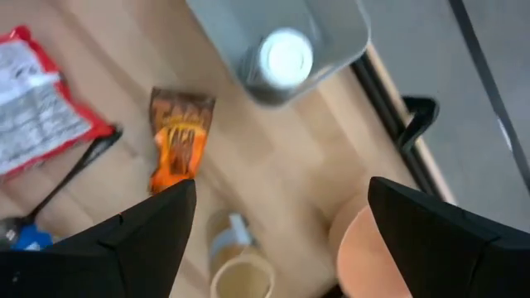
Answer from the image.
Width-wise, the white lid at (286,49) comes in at 1.8 inches.
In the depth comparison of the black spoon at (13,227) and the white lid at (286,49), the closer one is the white lid.
